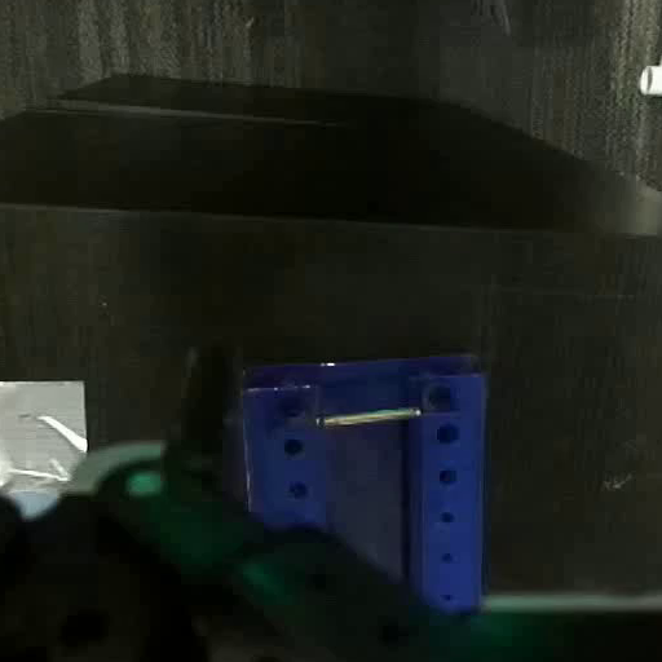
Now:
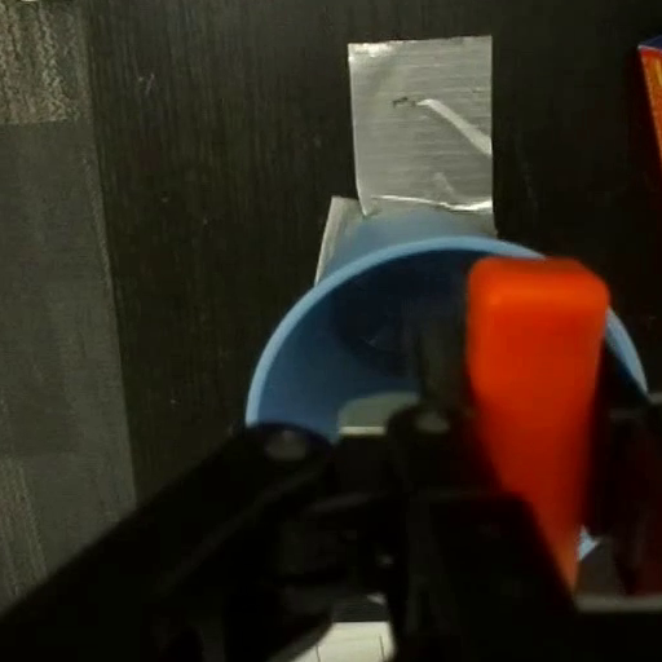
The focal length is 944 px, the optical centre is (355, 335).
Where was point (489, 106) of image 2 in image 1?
[83, 422]
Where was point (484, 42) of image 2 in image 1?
[78, 385]
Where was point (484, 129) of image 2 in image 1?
[81, 435]
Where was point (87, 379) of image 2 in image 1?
out of view
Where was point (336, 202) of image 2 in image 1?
out of view
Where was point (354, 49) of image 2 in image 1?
out of view
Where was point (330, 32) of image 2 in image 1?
out of view
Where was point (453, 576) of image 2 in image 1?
on the gripper
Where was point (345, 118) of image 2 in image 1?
out of view
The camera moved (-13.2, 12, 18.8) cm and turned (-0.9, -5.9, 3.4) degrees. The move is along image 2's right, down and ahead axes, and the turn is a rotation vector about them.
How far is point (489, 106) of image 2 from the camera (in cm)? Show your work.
Same point in image 1: (83, 422)
Lens distortion: small
Corrected for the turn = (83, 422) rotated by (0.9, 5.9, -3.4) degrees = (191, 418)
Shift in y = 418 - 106 = 312 px
Pixels from centre = 418 - 335 = 83 px
Depth = (focal length * move down - pixels from centre * move ahead) / shift = (944 * 12 - 83 * 18.8) / 312 = (11328 - 1560.4) / 312 = 9767.6 / 312 = 31.3 cm
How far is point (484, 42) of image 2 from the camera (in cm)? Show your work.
Same point in image 1: (78, 385)
Lens distortion: small
Corrected for the turn = (78, 385) rotated by (0.9, 5.9, -3.4) degrees = (184, 382)
Shift in y = 382 - 42 = 340 px
Pixels from centre = 382 - 335 = 47 px
Depth = (focal length * move down - pixels from centre * move ahead) / shift = (944 * 12 - 47 * 18.8) / 340 = (11328 - 883.6) / 340 = 10444.4 / 340 = 30.7 cm
